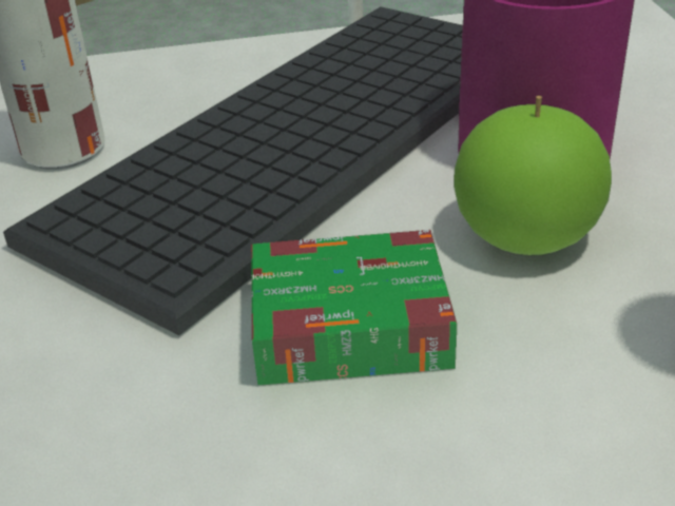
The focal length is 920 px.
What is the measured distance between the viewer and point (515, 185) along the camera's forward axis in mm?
427

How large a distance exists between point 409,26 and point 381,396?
0.362m

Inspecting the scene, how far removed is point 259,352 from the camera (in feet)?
1.279

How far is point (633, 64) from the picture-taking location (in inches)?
25.14

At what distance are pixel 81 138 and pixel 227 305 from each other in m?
0.174

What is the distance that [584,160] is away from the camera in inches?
16.86

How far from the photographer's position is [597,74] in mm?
481

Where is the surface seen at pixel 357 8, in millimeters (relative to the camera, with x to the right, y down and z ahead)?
(38, -474, 1784)

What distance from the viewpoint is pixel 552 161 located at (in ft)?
1.391

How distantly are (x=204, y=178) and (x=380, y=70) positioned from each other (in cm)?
16.5

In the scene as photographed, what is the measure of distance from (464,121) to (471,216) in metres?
0.097

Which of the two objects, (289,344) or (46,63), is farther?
(46,63)

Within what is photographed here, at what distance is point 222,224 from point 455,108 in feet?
0.616

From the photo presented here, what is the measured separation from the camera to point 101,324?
1.445ft

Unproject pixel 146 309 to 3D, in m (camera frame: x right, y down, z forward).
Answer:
(-0.091, 0.027, 0.435)

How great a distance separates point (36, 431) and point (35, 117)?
22.1cm

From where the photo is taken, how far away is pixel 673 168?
0.530 meters

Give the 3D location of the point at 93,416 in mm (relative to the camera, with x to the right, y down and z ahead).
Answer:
(-105, 70, 391)

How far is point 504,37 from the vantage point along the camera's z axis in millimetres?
473
